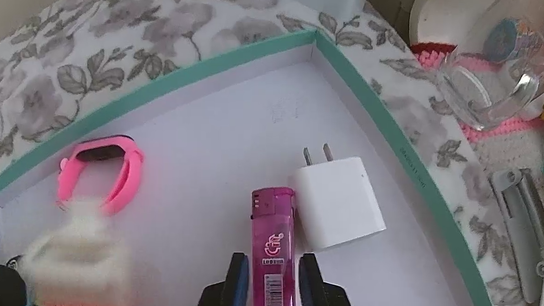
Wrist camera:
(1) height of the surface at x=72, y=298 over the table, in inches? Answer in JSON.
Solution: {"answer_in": 1.5}
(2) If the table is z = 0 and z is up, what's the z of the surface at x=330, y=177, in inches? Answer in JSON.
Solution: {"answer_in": 1.2}
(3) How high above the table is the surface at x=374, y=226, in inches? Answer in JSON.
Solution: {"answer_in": 1.1}
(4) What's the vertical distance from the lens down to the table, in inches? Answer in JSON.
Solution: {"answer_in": 6.4}
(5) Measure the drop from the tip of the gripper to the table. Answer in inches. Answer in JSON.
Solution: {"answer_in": 1.1}
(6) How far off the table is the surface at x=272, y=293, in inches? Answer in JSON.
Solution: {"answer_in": 1.2}
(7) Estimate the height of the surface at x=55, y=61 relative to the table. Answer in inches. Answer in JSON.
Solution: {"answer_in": 0.0}
